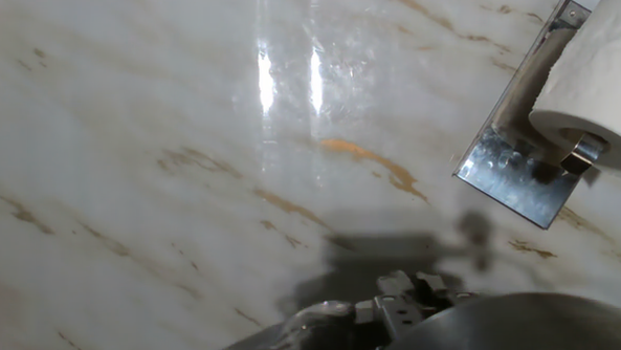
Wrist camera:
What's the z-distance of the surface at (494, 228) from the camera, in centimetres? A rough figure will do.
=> The camera is 42 centimetres from the surface at (494, 228).
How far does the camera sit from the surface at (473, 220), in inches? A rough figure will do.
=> The depth is 17 inches.
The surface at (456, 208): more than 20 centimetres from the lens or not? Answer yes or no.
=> Yes
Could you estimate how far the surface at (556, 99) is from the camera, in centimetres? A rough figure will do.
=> About 33 centimetres.
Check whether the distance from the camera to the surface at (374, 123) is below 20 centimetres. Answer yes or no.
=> No
